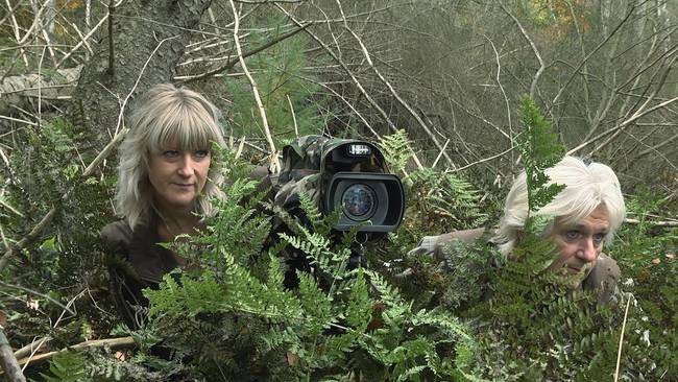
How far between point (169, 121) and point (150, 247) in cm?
37

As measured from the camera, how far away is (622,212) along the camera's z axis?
253 cm

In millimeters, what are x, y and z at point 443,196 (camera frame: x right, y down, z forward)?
(417, 23, 3354)

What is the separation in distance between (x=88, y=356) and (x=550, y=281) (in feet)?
2.76

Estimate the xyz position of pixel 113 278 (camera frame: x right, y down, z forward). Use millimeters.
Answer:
(-540, 208, 2016)

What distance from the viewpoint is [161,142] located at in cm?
245

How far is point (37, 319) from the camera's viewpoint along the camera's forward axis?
1.70 metres

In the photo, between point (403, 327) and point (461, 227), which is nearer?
point (403, 327)

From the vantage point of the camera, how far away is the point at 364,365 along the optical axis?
1529 millimetres

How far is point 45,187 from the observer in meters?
1.98

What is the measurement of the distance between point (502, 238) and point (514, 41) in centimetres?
698

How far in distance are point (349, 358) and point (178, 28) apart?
10.0 ft

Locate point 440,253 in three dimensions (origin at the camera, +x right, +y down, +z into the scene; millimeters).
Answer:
(281, 172, 2330)

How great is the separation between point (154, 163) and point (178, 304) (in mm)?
1081

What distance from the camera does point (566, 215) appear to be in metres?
2.38

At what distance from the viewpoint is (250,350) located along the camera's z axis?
1.53 metres

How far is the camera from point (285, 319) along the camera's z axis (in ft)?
4.81

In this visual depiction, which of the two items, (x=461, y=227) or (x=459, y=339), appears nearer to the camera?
(x=459, y=339)

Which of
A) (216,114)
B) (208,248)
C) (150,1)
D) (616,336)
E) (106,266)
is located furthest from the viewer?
(150,1)

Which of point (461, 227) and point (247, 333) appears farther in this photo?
point (461, 227)

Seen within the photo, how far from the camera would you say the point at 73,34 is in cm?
697

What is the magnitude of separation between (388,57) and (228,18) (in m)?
2.16

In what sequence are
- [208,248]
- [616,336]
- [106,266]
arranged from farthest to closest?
[106,266] → [208,248] → [616,336]
